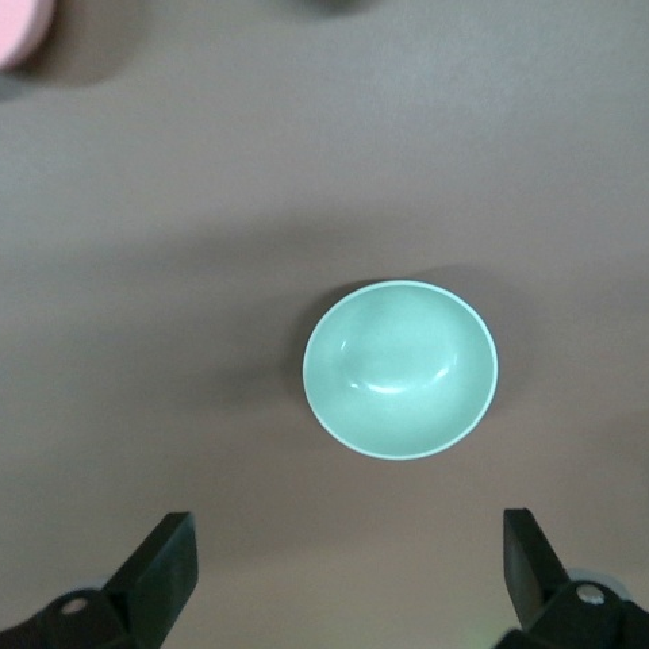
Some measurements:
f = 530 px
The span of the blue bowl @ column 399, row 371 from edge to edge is 139 millimeters.
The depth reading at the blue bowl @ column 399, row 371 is 412 millimeters.
